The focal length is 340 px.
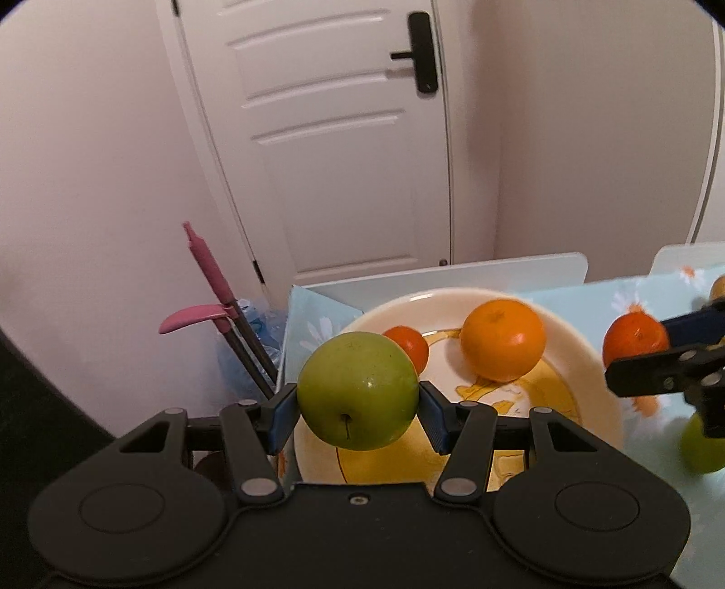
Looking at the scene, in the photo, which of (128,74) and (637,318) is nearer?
(637,318)

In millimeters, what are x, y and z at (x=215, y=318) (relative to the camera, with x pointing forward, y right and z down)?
(409, -184, 7)

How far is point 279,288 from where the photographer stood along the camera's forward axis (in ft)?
4.419

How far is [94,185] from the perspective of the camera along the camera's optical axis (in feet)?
1.617

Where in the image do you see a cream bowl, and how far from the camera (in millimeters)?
[584,349], 188 millimeters

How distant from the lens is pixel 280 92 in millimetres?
839

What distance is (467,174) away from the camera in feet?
3.412

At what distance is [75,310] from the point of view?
1.461 feet

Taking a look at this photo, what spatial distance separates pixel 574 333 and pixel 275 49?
1.034 metres

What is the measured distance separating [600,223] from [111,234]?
102.4 cm

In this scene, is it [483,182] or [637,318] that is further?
[483,182]

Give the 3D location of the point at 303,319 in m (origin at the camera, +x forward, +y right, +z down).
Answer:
(0.239, -0.040, 0.004)

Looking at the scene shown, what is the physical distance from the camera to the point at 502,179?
103.2cm

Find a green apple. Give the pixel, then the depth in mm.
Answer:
[358,390], 123 mm

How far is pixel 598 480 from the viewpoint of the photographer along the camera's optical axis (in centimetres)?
5.0

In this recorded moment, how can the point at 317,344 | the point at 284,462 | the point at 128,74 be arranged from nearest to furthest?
the point at 284,462
the point at 317,344
the point at 128,74

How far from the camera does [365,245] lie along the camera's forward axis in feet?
4.033

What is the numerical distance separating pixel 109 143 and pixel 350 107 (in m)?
0.686

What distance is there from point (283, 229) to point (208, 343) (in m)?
0.482
